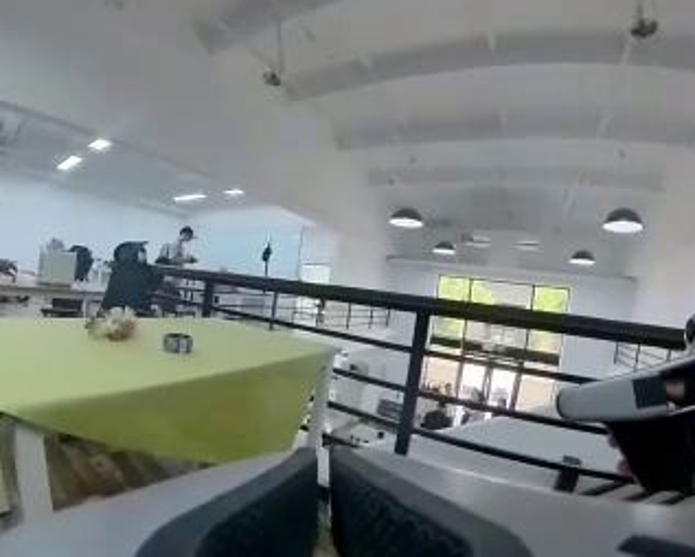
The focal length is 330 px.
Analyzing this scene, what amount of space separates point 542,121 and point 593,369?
16.421 feet

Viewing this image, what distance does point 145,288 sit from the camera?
1719mm

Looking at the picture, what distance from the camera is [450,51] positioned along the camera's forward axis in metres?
3.293

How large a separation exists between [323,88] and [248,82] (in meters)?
0.980

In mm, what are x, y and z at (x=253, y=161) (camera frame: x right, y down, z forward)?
(-1231, -1572, 4155)

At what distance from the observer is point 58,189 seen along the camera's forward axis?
15.685 ft

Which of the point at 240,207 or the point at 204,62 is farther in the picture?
the point at 240,207

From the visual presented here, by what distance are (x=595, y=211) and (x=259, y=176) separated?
6.219m

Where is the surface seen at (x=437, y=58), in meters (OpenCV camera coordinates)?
(1.058, -2.512, 3.378)

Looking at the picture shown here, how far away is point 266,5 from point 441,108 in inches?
109.31

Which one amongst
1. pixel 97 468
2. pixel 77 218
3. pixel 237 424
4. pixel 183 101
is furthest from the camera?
pixel 77 218

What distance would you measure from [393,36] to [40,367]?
407.5cm

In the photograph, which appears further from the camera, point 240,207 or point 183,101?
point 240,207

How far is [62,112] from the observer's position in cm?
202.3

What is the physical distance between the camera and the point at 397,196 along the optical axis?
6.865 metres

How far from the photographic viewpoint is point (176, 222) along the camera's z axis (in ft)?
19.779

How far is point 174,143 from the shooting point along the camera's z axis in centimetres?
308.1

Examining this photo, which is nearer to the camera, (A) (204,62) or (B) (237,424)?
(B) (237,424)

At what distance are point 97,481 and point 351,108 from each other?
5159 millimetres

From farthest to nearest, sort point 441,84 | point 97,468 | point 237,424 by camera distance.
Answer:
point 441,84 > point 97,468 > point 237,424

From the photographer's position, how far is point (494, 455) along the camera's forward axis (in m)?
1.228

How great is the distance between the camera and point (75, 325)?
0.924m

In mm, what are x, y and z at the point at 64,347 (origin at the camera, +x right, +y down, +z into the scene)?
(-736, 178, 677)
